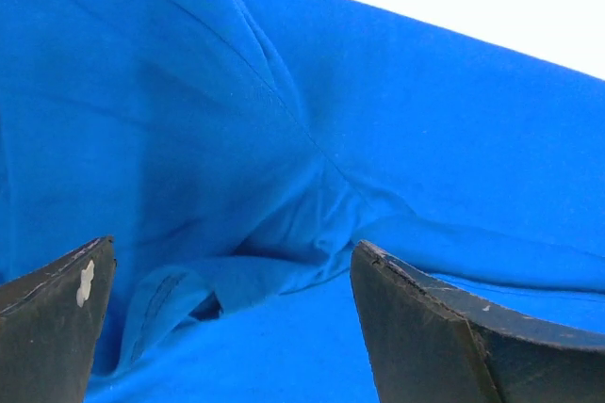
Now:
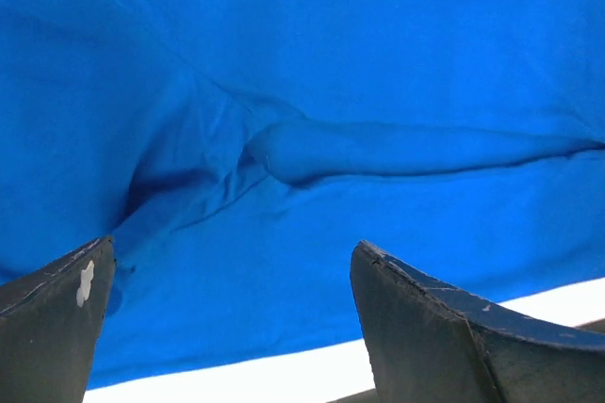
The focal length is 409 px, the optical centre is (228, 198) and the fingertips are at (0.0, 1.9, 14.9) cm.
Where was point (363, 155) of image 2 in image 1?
[458, 256]
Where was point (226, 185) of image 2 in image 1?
[327, 267]
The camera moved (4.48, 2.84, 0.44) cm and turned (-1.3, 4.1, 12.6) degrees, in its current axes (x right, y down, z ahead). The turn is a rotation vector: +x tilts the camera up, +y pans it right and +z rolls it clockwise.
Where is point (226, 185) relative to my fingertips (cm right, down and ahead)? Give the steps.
Match in image 1: (327, 267)
Lens distortion: small
Without the rotation = (327, 267) rotated by (1.3, -4.1, -12.6) degrees = (308, 237)
Disparity in x = 308 - 226 = 82 px
Pixels from centre = 308 - 228 = 80 px
Depth = (focal length * move right - pixels from centre * move ahead) / disparity = (409 * 4.48 - 80 * 0.44) / 82 = (1832.32 - 35.2) / 82 = 1797.12 / 82 = 21.9 cm
Right of the camera = (x - centre x) * depth / focal length = (226 - 228) * 21.9 / 409 = -0.1 cm
Down from the camera = (y - centre y) * depth / focal length = (185 - 198) * 21.9 / 409 = -0.7 cm
From the fingertips = (right, down, depth) - fingertips = (-0.1, -0.7, 21.9) - (0.0, 1.9, 14.9) = (-0.1, -2.6, 7.0) cm
Between the fingers? no
